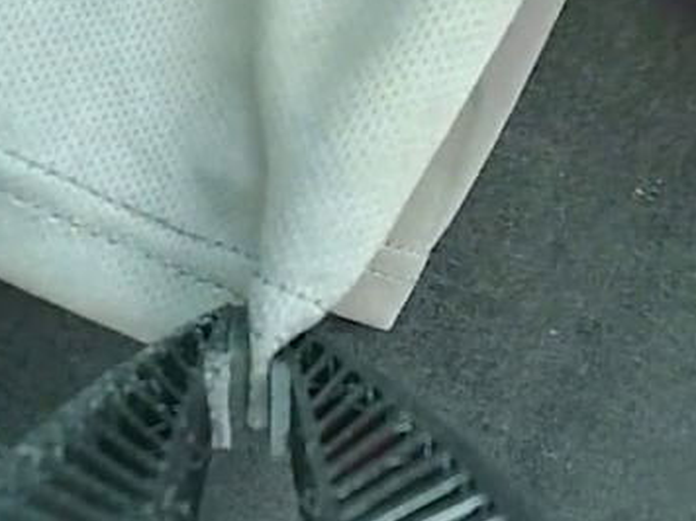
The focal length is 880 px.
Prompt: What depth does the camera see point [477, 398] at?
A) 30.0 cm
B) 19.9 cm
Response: B)

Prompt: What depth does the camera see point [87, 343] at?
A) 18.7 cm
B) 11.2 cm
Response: A)

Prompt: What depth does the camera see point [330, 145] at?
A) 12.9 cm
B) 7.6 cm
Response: A)

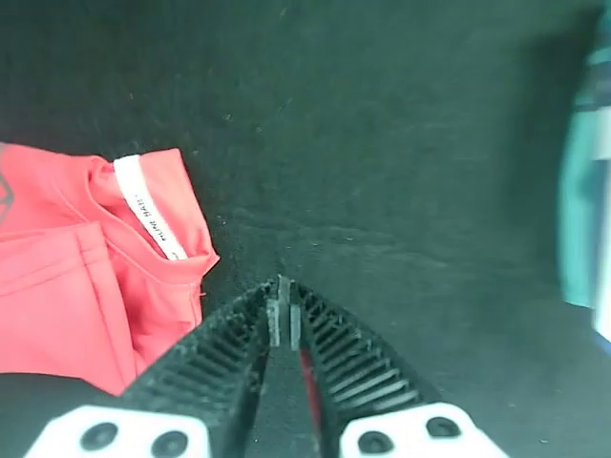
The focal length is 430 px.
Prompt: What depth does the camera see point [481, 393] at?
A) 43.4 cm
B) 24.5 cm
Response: B)

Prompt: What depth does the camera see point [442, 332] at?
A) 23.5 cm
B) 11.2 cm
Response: A)

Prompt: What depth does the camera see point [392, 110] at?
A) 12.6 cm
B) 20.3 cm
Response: B)

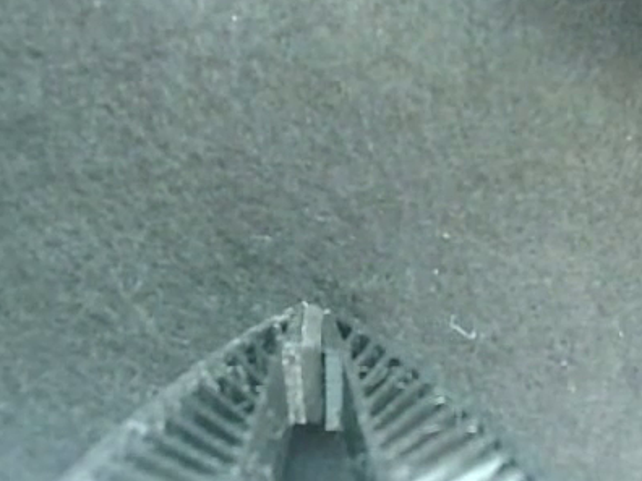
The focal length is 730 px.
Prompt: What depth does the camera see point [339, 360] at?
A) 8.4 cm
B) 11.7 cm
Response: B)

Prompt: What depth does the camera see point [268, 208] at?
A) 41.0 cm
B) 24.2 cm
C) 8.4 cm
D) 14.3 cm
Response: D)

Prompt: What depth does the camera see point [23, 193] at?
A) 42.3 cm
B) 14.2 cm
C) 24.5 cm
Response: B)

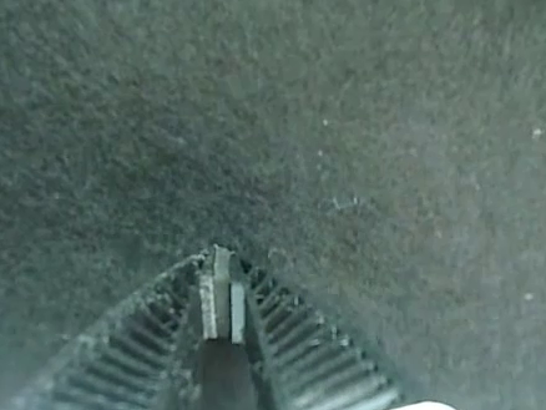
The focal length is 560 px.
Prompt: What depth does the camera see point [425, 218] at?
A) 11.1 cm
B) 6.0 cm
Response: A)

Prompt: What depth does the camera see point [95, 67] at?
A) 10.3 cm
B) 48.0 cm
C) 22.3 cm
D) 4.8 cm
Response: A)

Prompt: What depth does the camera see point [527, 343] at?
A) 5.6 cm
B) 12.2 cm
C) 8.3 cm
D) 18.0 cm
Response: B)

